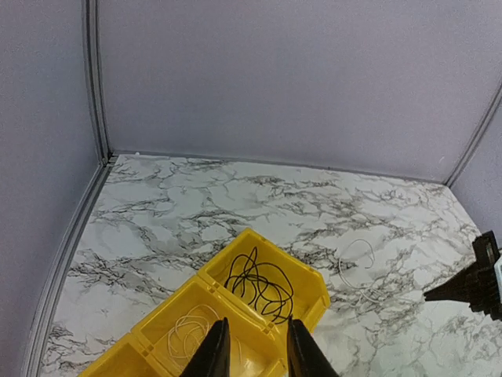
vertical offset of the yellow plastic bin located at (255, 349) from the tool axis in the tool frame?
257mm down
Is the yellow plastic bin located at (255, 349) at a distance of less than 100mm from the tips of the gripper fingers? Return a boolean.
false
